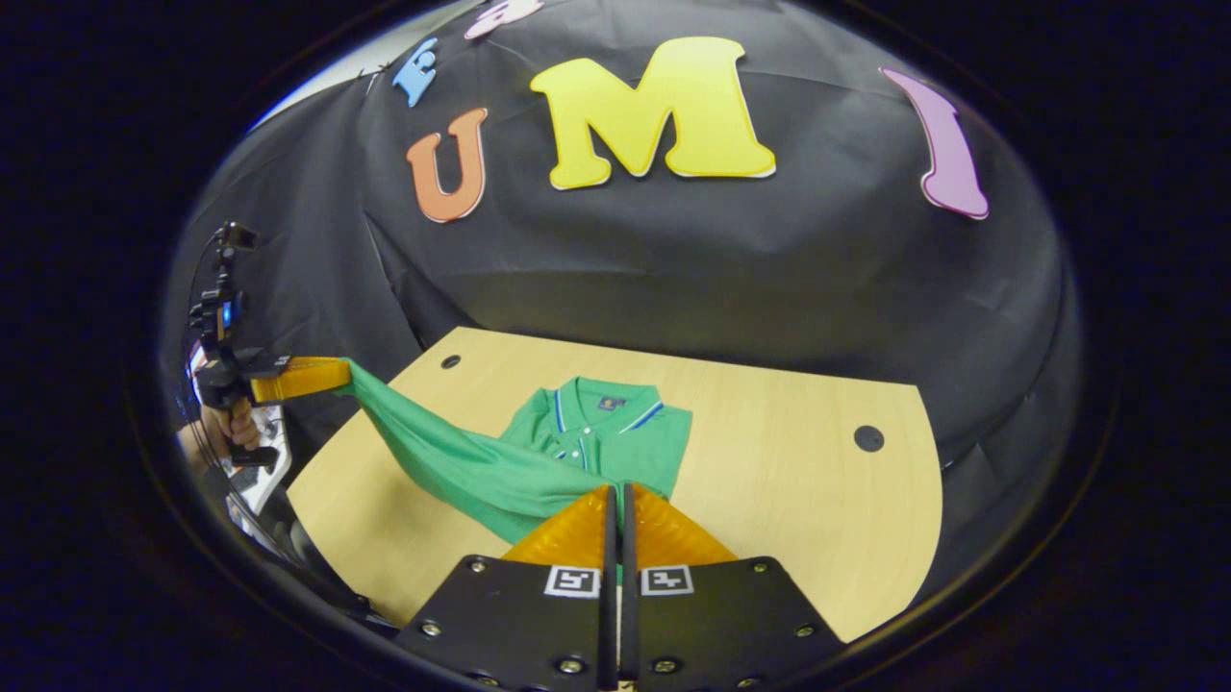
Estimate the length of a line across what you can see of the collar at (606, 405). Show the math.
Actual size ~ 18.1 cm
Edges: (552, 404), (661, 407)
Size in the image = sqrt((661 - 552)**2 + (407 - 404)**2) = 109 px
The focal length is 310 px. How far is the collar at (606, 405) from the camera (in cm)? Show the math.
Depth = focal length * actual size / size in the image = 310 * 18.1 / 109 = 51.5 cm
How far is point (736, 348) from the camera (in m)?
0.52
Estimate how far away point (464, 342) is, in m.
0.77
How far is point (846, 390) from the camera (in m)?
0.42
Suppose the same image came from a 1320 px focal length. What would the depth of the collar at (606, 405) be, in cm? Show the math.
Depth = focal length * actual size / size in the image = 1320 * 18.1 / 109 = 219.2 cm
